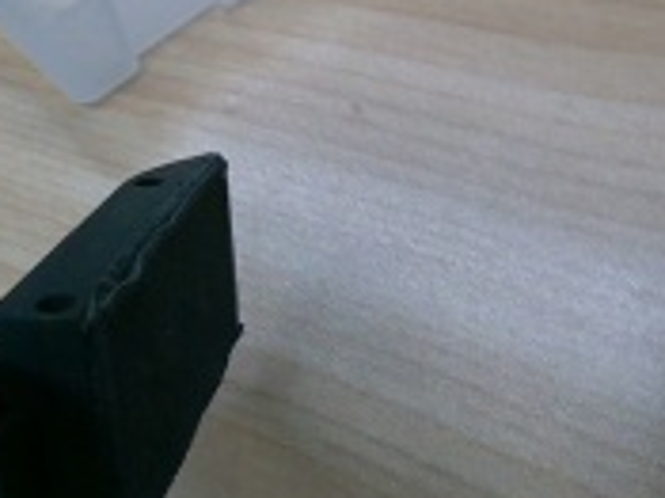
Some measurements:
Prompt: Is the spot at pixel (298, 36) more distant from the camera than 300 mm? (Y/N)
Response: N

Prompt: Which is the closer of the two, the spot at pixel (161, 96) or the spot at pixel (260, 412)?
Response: spot at pixel (260, 412)

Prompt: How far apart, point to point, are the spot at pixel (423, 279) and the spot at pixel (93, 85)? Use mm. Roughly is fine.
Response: 61

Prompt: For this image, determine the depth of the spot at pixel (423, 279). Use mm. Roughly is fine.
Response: 117

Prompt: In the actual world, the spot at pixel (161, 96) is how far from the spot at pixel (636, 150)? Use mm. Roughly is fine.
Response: 76

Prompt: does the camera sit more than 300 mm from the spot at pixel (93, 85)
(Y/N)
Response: N

